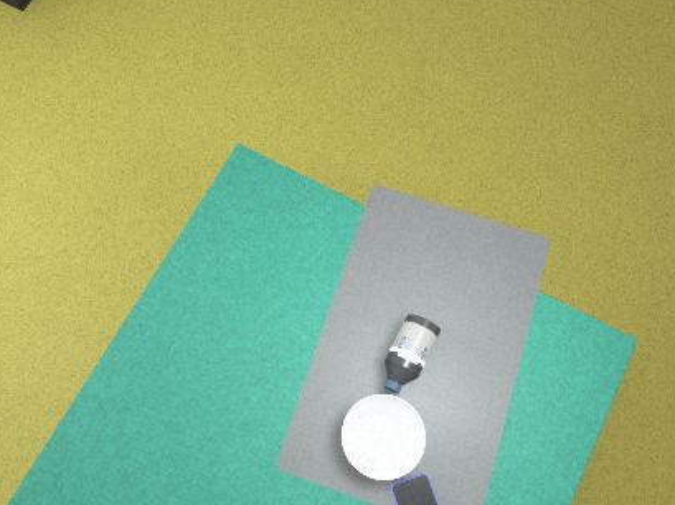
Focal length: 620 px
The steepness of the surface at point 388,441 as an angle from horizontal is 0°.
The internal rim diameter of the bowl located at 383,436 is 14 cm.
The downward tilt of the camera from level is 70°.
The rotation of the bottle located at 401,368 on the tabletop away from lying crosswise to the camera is 63°.
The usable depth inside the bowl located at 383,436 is 4 cm.
